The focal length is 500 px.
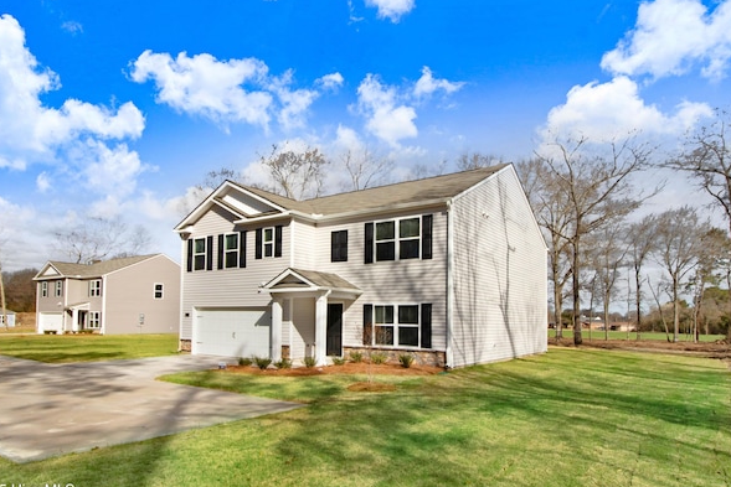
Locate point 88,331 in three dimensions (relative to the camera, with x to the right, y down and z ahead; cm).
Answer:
(-2249, 716, 3988)

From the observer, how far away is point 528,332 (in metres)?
22.4

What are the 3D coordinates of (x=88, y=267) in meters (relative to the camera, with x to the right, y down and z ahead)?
(-24.86, 2.12, 44.17)

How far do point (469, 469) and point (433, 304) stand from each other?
33.7 feet

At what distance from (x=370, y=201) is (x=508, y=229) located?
19.5ft

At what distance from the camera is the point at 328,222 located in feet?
62.9

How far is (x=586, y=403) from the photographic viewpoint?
10.6 meters

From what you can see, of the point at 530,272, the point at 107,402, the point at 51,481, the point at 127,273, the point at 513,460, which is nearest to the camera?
the point at 51,481

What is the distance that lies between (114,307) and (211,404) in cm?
3406

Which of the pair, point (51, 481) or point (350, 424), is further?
point (350, 424)

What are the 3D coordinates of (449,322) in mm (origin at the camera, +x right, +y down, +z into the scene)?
(2655, 2502, 15626)

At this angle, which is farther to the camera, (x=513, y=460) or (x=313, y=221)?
(x=313, y=221)

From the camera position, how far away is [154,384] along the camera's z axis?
42.2ft

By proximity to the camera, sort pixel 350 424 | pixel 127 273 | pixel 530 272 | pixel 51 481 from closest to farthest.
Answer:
pixel 51 481 → pixel 350 424 → pixel 530 272 → pixel 127 273

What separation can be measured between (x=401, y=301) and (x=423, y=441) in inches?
386

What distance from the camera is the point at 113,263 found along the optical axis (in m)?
42.6

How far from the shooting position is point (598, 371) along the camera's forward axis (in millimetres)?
16997

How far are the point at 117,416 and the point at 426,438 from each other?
18.4 ft

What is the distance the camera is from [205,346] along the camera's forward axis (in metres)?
21.5

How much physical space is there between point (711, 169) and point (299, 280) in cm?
2278

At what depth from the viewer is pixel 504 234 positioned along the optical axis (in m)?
20.3

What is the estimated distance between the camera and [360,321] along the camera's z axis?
17.6m

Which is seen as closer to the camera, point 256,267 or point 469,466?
point 469,466
